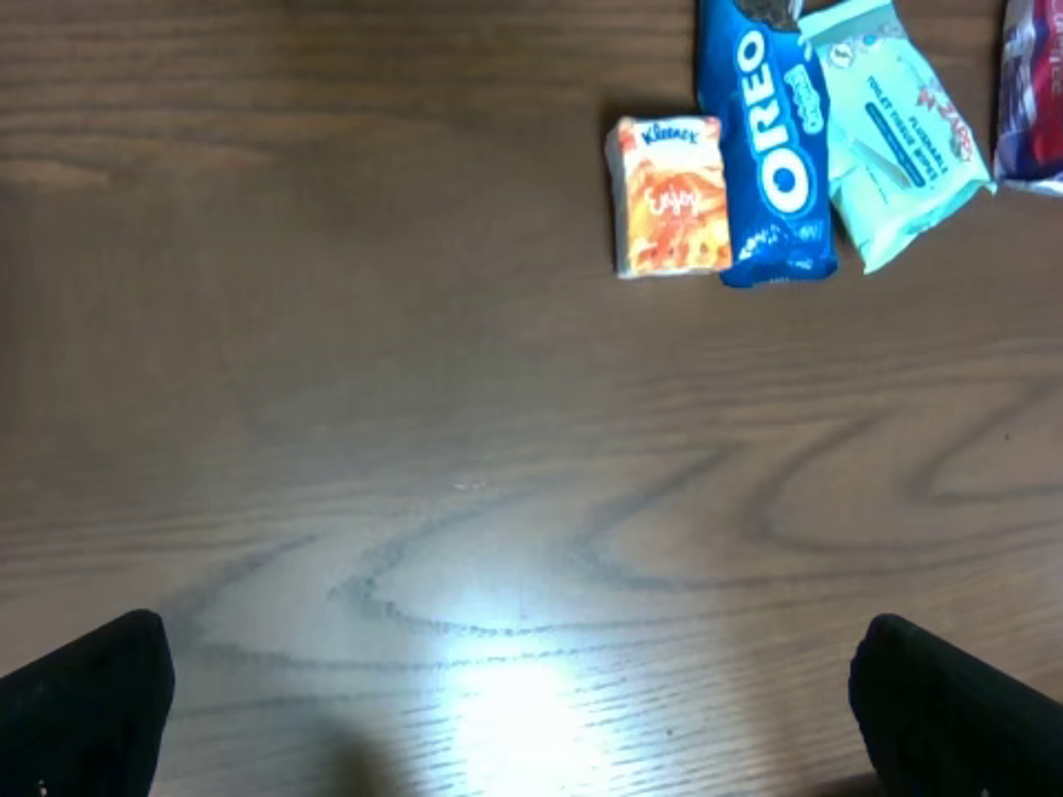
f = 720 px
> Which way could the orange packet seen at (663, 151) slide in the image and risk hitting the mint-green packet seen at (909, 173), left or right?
right
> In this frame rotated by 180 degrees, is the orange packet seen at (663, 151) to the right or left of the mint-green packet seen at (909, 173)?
right
